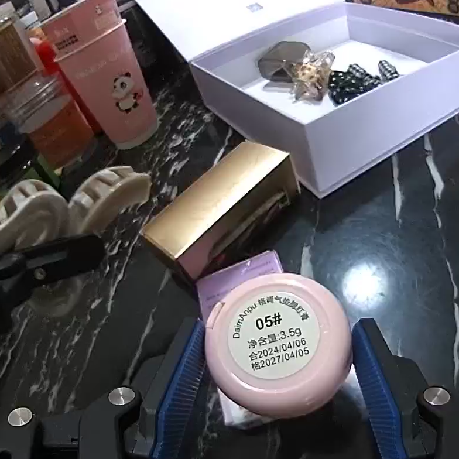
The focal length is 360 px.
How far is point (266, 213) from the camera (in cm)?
23.4
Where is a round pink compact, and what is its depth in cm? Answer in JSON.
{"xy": [278, 346], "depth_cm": 10.8}
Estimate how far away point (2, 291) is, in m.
0.10
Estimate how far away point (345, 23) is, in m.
0.42
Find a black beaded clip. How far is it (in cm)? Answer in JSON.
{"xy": [355, 79], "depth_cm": 29.9}
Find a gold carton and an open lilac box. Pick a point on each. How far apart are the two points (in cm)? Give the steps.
Gold carton: pixel (223, 205), depth ≈ 20.8 cm
Open lilac box: pixel (404, 106), depth ≈ 24.1 cm
Gap across the image ≈ 14.6 cm
Depth gap = 24.1 − 20.8 = 3.3 cm
Straight-line distance = √(gap across the image² + depth gap²) = √(14.6² + 3.3²) = 15.0 cm
